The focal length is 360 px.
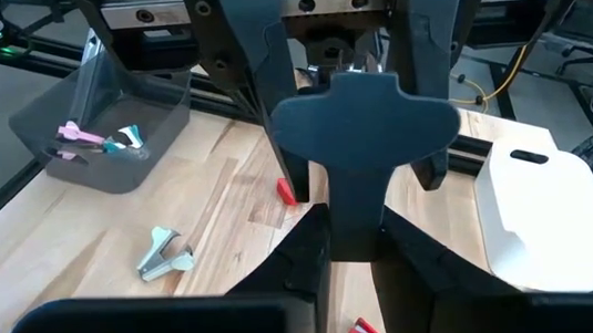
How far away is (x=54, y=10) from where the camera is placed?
2.55 metres

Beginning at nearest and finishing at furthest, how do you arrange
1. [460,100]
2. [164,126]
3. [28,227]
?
[28,227]
[164,126]
[460,100]

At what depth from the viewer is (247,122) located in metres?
0.59

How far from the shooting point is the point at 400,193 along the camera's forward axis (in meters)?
0.52

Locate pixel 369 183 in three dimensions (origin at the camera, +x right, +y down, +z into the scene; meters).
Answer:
(0.017, 0.004, 0.083)

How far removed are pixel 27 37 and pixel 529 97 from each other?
2.77 m

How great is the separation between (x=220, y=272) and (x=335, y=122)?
14.38 inches

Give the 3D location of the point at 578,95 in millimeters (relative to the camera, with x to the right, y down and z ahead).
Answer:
(2090, -525, 2491)

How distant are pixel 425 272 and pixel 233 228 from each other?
1.319 ft

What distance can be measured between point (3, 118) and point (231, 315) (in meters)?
2.12

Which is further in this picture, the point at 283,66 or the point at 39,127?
the point at 39,127

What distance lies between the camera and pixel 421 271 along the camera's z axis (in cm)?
6.4

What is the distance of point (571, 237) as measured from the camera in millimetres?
400

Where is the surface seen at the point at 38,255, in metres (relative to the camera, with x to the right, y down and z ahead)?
(-0.277, 0.095, 0.402)

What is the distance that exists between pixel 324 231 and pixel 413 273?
2.4cm

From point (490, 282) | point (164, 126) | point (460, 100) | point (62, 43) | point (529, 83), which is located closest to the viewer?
point (490, 282)

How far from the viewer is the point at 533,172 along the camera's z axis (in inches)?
19.33

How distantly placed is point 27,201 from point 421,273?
51.5cm

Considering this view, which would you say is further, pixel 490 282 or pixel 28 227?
pixel 28 227

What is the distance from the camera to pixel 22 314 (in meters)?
0.36

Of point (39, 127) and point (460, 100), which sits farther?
point (460, 100)

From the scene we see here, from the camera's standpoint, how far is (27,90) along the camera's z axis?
1.83 m

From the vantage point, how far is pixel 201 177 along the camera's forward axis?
1.641 feet
